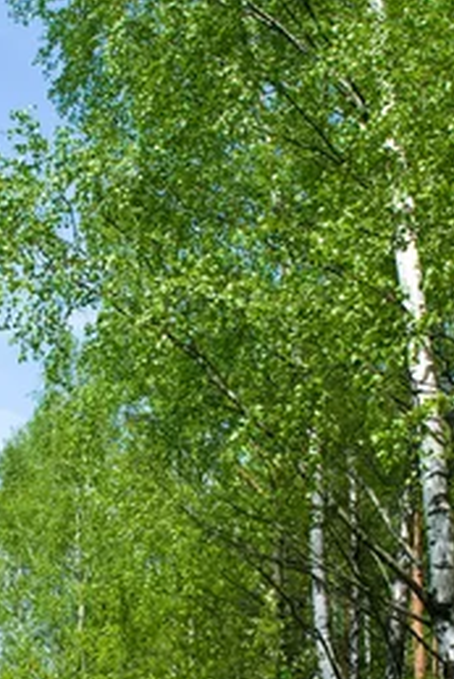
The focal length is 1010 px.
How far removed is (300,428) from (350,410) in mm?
416

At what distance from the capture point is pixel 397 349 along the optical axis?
709 cm

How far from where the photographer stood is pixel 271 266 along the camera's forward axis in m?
9.07

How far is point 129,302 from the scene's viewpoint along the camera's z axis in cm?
838

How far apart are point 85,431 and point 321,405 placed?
317 centimetres

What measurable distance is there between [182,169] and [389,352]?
3633mm

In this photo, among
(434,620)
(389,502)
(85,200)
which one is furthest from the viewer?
(389,502)

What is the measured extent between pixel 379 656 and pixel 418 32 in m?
13.5

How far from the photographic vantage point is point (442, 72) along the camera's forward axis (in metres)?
8.10

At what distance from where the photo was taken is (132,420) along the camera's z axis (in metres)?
10.3

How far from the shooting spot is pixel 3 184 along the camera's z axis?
8.66 metres

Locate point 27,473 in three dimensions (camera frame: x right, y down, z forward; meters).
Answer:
(-4.85, 3.25, 24.05)

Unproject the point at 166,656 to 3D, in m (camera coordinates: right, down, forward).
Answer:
(-0.64, 3.45, 10.69)

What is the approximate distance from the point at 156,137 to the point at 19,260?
2057mm

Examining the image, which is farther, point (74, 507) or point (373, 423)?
point (74, 507)

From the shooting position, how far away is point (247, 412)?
7869 millimetres

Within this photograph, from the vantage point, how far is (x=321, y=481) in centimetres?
893

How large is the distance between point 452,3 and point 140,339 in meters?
3.38

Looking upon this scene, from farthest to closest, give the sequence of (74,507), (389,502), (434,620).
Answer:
(74,507) > (389,502) > (434,620)

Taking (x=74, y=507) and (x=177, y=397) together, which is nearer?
(x=177, y=397)

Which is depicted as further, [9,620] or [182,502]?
[9,620]

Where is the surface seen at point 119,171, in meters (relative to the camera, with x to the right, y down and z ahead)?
(-0.95, -1.45, 8.92)

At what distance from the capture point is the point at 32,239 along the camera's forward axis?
8.58 meters
